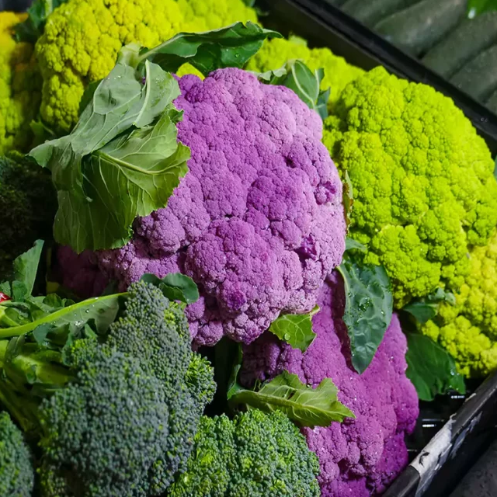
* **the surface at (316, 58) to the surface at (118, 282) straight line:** 27.9 centimetres
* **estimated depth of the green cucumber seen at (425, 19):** 76.4 centimetres
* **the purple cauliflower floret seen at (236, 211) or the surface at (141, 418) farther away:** The purple cauliflower floret seen at (236, 211)
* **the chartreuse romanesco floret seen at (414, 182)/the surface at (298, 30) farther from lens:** The surface at (298, 30)
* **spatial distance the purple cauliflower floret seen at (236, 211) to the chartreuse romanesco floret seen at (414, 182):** 14.8 centimetres
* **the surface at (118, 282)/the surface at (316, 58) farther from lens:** The surface at (316, 58)
